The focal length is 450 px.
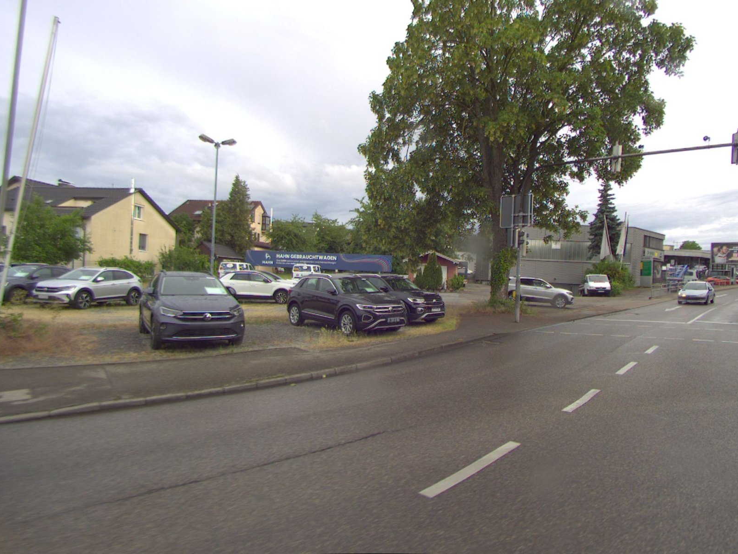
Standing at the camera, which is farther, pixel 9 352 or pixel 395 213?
pixel 395 213

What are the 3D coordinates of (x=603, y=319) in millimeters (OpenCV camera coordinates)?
(9087, 1566, 17403)

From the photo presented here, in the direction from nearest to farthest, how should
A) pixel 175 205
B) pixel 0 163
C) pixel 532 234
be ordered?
1. pixel 0 163
2. pixel 532 234
3. pixel 175 205

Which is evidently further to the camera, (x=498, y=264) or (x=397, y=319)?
(x=498, y=264)

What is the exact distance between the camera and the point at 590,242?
5082cm

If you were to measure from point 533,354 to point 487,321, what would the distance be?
554 centimetres

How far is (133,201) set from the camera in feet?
142

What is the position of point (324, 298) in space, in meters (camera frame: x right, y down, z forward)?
(-1.23, 0.57, 12.59)

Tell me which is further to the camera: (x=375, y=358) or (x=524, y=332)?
(x=524, y=332)

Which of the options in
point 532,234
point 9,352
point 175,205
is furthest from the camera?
point 175,205

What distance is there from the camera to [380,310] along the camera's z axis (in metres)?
11.8

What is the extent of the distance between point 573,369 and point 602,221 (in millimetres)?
48301

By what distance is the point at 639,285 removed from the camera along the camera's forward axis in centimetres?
4949

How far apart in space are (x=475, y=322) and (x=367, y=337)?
4938 mm

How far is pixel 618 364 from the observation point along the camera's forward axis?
8620mm

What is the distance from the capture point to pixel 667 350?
10145mm

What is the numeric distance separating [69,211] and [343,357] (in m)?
31.4

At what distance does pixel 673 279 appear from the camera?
40.2 m

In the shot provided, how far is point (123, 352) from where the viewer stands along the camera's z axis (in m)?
8.25

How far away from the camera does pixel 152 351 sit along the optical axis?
8389 mm

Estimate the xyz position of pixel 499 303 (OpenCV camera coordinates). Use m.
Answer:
(5.34, 1.05, 18.37)

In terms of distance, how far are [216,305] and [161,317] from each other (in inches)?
39.3

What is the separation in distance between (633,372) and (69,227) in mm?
35775
